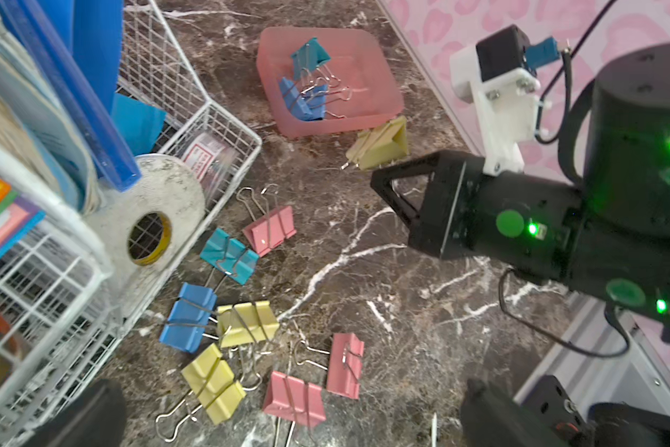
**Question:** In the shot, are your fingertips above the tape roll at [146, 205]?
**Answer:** No.

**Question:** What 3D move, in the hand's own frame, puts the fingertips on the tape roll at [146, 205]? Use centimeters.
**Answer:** Move the gripper 11.0 centimeters left, 4.1 centimeters down and 17.6 centimeters forward.

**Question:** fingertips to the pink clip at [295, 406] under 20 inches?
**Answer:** yes

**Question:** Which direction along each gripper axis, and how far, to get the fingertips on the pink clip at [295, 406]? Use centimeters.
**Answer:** Using the gripper's own axes, the move from the fingertips to the pink clip at [295, 406] is 0.3 centimeters right, 20.6 centimeters down and 13.8 centimeters forward.

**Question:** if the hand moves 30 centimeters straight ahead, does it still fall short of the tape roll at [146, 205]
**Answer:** no

